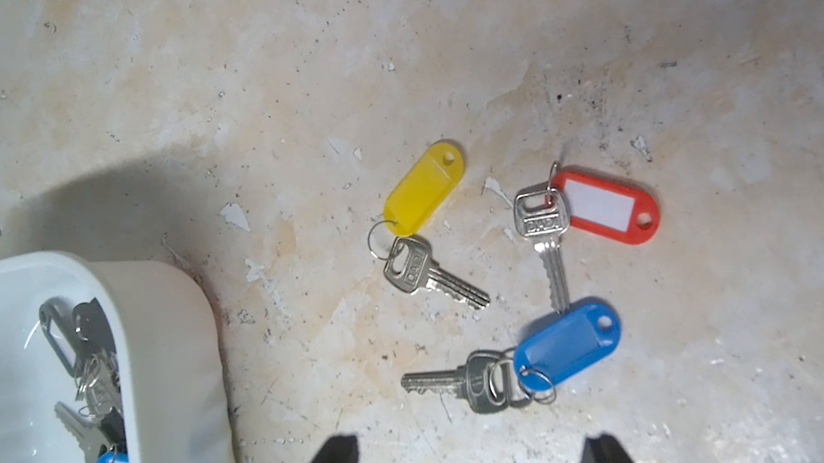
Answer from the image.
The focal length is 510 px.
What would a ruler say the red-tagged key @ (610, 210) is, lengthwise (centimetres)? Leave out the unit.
4.0
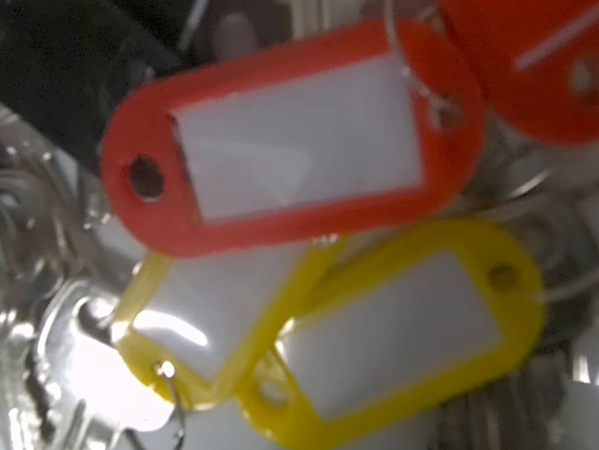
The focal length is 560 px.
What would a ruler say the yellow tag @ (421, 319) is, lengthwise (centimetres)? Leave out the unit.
4.6
